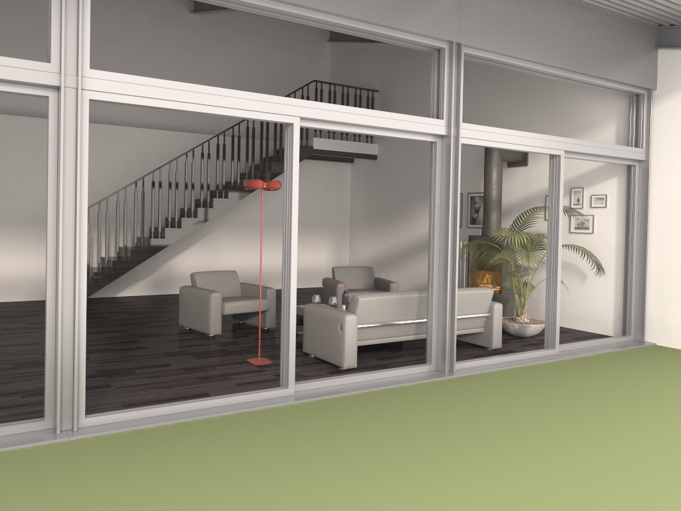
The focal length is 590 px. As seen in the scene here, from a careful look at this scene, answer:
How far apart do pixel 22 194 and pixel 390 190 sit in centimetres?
651

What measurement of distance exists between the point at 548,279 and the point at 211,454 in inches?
169

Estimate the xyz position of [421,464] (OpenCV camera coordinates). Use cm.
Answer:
(47, 135, 343)

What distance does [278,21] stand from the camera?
512 inches

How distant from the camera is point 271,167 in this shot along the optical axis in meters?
10.8

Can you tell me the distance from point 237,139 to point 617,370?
7.21 metres

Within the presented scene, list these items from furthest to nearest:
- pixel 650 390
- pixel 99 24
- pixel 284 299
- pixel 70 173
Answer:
1. pixel 99 24
2. pixel 650 390
3. pixel 284 299
4. pixel 70 173

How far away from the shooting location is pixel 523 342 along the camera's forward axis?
704 centimetres

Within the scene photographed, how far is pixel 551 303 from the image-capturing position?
6.40 metres

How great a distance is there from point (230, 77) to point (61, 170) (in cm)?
922

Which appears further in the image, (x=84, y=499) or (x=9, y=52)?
(x=9, y=52)

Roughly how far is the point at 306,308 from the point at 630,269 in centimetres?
408

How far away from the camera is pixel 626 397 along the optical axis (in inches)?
192

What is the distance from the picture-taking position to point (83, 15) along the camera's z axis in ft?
12.4

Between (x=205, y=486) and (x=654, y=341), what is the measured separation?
6040mm

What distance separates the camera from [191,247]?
11069 mm

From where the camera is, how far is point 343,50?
1319 centimetres

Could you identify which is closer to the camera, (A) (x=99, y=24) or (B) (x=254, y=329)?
(B) (x=254, y=329)

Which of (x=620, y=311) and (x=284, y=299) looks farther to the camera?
(x=620, y=311)

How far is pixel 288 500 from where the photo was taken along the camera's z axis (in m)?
2.95

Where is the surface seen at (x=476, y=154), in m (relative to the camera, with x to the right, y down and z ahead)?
(2.23, -1.29, 9.67)

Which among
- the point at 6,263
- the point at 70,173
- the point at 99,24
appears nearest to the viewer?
the point at 70,173

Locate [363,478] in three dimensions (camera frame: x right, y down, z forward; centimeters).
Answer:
(13, 135, 322)
